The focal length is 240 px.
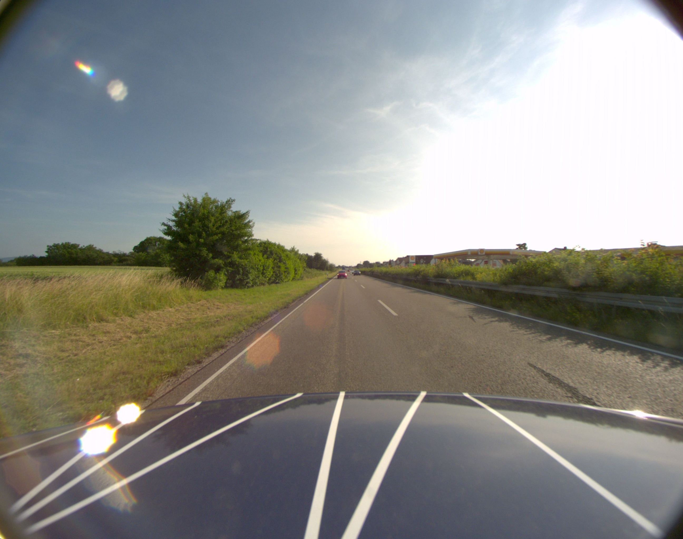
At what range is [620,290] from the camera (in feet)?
19.1

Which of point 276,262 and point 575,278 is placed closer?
point 575,278

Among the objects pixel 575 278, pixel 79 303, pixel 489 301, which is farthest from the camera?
pixel 489 301

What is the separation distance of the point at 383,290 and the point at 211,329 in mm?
13270

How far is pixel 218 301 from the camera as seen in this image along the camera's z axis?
1258 cm

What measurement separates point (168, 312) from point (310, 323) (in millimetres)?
5905

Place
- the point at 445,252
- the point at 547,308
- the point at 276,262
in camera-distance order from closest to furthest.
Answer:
the point at 547,308 → the point at 276,262 → the point at 445,252

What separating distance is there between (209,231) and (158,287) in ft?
29.5

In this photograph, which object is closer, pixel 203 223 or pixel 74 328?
pixel 74 328

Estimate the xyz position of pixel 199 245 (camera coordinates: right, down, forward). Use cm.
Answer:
(-967, -180, 1614)

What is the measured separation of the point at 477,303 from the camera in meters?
10.6

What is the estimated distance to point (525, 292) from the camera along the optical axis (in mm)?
8565

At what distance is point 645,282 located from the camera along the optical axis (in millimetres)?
5603

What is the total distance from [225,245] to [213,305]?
818 cm

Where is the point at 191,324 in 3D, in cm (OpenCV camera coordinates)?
(-520, 181, 825)

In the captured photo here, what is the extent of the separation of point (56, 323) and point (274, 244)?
873 inches

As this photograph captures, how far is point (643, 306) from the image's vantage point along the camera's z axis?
5.20 metres

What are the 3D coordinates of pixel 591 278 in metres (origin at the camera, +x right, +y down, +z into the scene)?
(6.68, 0.16, 6.46)

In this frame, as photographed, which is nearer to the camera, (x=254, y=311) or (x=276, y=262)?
(x=254, y=311)

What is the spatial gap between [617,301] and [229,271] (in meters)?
18.9

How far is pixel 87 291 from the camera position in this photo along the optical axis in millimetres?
7227

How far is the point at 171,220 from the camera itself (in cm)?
1664

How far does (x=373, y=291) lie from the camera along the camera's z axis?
17.9 meters
